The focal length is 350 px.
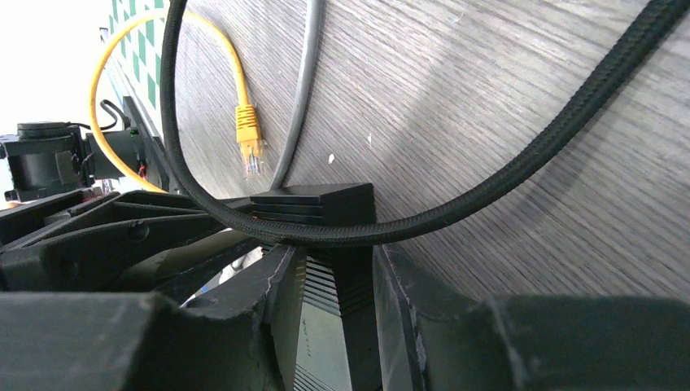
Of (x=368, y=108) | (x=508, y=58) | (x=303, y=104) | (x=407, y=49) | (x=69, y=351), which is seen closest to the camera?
(x=69, y=351)

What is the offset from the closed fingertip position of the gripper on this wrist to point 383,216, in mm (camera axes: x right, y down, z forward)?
(19, -9, 0)

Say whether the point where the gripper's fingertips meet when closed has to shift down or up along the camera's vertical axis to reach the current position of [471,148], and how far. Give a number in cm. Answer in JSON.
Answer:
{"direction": "up", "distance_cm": 3.2}

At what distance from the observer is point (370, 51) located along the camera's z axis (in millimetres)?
139

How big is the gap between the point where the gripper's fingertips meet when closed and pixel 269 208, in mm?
42

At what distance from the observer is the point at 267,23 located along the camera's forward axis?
194 mm

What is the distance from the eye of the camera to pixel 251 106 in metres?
0.217

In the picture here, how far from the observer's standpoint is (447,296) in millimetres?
78

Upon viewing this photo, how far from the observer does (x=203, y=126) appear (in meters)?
0.302

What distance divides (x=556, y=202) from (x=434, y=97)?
0.051 meters

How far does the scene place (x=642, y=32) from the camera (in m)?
0.076

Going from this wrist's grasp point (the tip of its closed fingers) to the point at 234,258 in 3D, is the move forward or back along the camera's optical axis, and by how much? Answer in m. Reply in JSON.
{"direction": "forward", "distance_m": 0.040}

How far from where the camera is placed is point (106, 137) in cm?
44.9

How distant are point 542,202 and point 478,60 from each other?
4.6cm

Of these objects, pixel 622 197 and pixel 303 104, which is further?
pixel 303 104

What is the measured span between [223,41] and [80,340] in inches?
9.43

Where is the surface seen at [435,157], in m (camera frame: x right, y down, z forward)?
(0.031, -0.014, 0.124)

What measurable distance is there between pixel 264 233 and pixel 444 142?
69mm

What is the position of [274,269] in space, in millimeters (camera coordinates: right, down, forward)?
(-20, 20, 96)

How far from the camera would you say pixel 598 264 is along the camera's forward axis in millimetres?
91

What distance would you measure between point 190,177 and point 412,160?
8.7 cm

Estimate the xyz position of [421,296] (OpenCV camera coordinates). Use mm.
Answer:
(16, 22, 76)

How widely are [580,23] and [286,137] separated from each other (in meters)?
0.141

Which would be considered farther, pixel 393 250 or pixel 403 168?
pixel 403 168

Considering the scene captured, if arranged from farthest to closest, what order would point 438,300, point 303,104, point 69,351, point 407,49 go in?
point 303,104, point 407,49, point 438,300, point 69,351

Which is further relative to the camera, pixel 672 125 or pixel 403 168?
pixel 403 168

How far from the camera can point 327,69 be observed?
161mm
